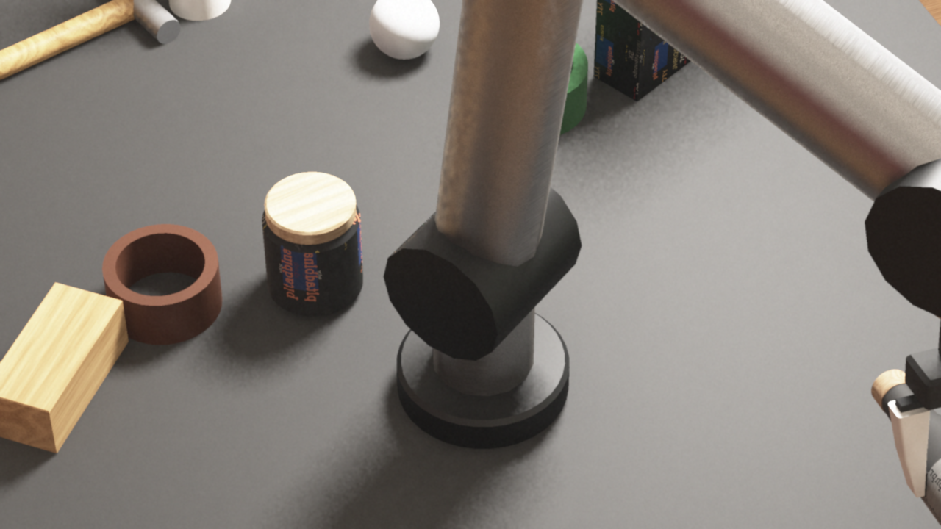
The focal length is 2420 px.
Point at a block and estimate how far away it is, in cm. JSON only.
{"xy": [59, 365], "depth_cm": 197.0}
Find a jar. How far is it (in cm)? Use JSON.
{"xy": [312, 244], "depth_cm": 201.6}
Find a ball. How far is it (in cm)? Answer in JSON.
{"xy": [403, 27], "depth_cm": 227.3}
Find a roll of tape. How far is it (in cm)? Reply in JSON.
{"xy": [159, 258], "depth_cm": 210.5}
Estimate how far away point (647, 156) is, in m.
2.22
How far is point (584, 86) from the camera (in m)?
2.23
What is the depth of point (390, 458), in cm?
196.8
